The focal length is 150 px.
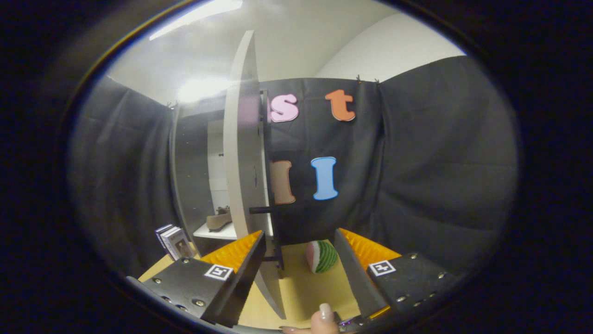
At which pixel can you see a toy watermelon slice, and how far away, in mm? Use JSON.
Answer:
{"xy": [321, 256], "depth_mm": 658}

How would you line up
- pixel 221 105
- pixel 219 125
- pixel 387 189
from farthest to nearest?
pixel 387 189 → pixel 219 125 → pixel 221 105

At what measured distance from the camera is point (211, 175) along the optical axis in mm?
743

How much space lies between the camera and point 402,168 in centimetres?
76.8

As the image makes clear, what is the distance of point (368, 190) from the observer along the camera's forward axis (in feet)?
3.189

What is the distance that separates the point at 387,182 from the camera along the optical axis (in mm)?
887

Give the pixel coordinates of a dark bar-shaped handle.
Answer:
(263, 209)

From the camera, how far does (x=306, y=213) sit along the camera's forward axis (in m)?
0.999

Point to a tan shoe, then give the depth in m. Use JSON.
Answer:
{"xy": [219, 220], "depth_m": 0.553}

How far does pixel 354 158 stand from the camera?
0.950m

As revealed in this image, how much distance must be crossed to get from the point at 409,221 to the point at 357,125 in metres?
0.779

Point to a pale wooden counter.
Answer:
(306, 290)

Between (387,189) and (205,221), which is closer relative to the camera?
(205,221)

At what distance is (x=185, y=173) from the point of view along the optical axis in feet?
1.667

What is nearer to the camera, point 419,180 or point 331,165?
point 419,180

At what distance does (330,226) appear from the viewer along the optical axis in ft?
3.326

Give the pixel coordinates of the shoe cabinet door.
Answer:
(243,153)

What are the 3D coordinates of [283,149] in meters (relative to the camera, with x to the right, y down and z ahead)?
(-0.104, -0.171, 0.951)

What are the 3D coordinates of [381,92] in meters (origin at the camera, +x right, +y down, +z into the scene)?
(0.592, -0.679, 0.842)

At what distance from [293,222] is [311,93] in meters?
1.045

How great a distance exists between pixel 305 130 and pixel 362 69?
896mm

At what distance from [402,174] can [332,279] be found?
77.1cm
